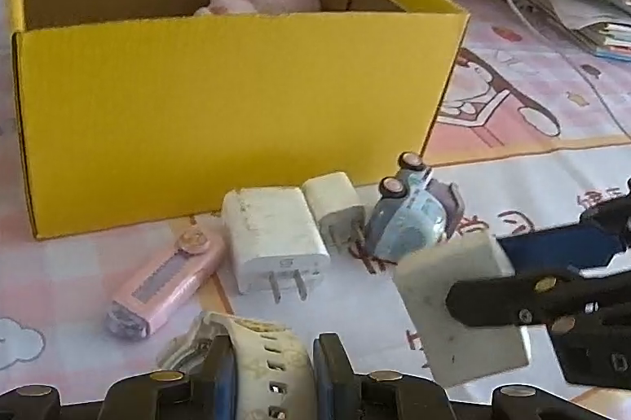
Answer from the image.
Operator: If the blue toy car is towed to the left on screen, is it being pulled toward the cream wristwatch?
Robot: yes
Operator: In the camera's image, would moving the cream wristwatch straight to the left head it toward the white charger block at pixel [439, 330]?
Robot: no
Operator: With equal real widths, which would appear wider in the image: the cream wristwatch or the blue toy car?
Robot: the cream wristwatch
